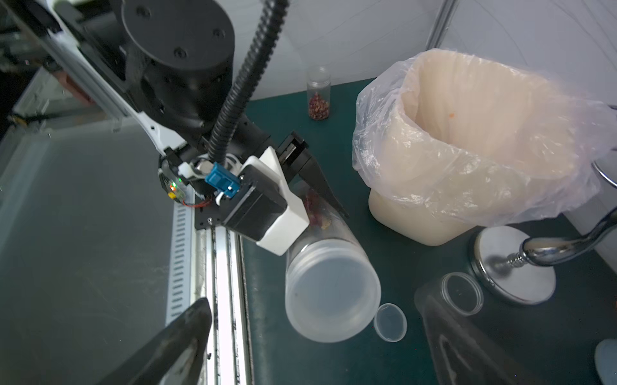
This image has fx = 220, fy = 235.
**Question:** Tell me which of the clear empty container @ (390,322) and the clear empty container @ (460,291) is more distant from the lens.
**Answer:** clear empty container @ (390,322)

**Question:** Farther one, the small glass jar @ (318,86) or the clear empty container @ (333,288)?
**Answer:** small glass jar

